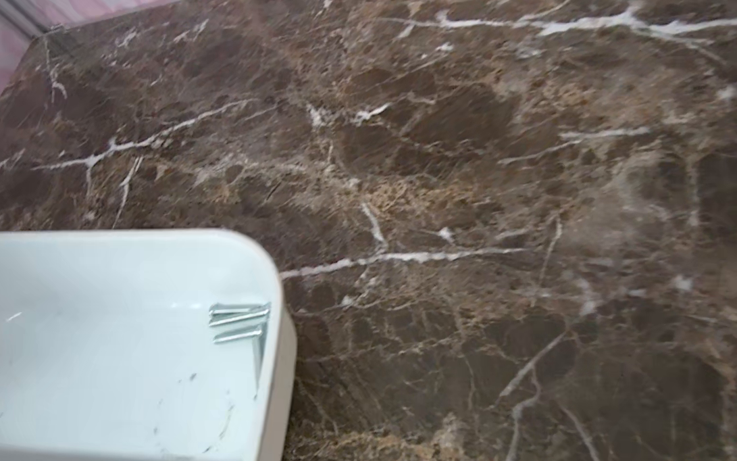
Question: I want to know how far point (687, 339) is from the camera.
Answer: It's 196mm away.

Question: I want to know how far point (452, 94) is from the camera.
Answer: It's 323mm away.

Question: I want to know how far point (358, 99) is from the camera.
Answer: It's 361mm away.

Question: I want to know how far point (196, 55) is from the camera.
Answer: It's 489mm away.

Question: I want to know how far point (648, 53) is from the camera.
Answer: It's 273mm away.

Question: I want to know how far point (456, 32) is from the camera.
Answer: It's 349mm away.

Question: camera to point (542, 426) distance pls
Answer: Looks like 204mm.

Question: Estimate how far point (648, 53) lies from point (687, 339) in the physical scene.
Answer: My estimate is 164mm.

